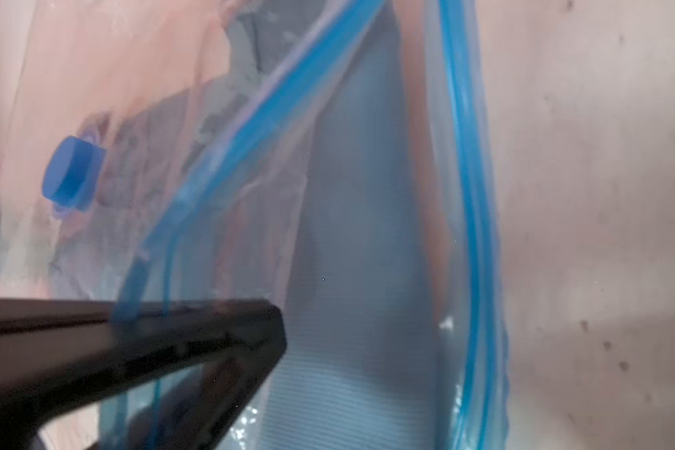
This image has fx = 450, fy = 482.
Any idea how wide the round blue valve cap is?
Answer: 2.9 cm
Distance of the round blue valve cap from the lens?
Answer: 23.4 cm
